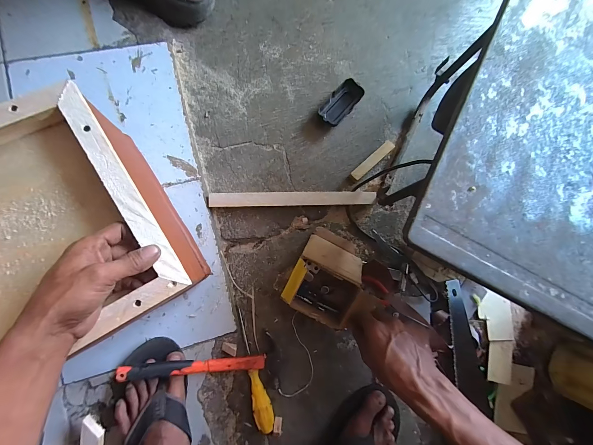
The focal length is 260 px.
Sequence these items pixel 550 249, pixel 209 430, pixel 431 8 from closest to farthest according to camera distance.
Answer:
pixel 550 249 < pixel 209 430 < pixel 431 8

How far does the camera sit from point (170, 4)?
524 mm

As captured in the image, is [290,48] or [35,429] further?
[290,48]

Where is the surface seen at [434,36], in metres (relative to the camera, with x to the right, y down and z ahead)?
(0.325, -0.438, 0.605)

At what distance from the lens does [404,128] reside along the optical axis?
560mm

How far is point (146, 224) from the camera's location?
0.311 meters

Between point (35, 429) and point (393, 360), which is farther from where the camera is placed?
point (393, 360)

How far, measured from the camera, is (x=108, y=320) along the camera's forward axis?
0.288 meters

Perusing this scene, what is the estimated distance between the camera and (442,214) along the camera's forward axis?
28.8 centimetres

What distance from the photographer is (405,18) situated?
607 millimetres

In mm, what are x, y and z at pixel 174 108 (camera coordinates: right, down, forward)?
(-244, -227, 514)

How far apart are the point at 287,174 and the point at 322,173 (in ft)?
0.245

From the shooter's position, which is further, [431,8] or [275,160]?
[431,8]

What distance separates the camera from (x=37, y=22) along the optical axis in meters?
0.517

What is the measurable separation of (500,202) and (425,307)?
288 mm

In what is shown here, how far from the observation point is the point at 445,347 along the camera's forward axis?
1.605 feet

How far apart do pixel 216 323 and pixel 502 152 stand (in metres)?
0.501

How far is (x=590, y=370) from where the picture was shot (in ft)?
1.547

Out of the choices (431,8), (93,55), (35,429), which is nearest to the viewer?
(35,429)

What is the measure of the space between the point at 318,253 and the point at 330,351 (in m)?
0.198

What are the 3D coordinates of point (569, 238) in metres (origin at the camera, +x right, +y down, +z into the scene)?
(0.320, 0.018, 0.302)

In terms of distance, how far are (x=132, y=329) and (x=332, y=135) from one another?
52.8cm

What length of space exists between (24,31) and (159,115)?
31.6 centimetres
